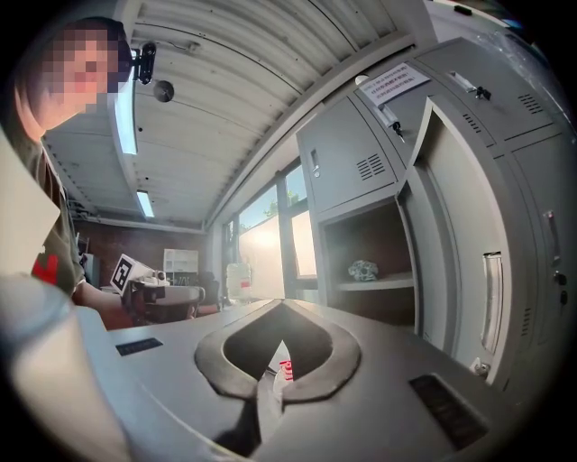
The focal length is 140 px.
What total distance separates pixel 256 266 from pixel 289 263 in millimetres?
909

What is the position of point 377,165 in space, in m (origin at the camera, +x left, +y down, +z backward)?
(-0.246, -0.180, -0.315)

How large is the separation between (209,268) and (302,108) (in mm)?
3984

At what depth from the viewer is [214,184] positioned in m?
2.438

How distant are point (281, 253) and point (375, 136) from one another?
142.1 cm

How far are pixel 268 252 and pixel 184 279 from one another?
3126 millimetres

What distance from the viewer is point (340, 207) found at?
398 millimetres

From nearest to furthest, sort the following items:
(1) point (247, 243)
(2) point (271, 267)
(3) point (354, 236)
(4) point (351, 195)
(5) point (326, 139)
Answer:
(4) point (351, 195) → (5) point (326, 139) → (3) point (354, 236) → (2) point (271, 267) → (1) point (247, 243)

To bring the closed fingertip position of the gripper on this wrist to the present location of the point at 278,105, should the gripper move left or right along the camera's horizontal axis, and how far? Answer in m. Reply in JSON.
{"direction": "left", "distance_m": 0.104}

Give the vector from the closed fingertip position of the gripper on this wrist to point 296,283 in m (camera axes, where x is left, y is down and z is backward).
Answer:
(-0.100, 0.548, -1.386)

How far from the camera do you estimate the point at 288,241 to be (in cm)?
160.7

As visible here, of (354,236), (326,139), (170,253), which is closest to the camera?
(326,139)

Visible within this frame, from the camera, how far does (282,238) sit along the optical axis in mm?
1624

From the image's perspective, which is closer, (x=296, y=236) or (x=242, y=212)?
(x=296, y=236)

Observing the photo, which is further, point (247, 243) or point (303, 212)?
point (247, 243)

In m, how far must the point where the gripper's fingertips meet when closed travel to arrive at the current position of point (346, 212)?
0.347

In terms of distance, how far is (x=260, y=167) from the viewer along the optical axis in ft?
5.896

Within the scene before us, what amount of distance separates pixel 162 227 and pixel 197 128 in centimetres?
331.8

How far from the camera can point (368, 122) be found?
1.077 ft

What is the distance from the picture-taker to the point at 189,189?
7.893 feet

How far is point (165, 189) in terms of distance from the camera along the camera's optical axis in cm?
217.1

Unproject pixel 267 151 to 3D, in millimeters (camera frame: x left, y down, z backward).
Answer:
(272, -1054, -1638)

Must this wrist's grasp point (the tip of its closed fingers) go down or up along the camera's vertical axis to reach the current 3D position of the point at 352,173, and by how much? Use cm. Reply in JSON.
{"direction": "up", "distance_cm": 22.6}

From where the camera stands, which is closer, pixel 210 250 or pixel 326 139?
pixel 326 139

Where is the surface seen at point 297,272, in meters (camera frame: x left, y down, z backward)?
(-0.114, 0.478, -1.513)

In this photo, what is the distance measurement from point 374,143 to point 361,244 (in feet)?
1.306

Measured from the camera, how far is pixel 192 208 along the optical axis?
315.7 cm
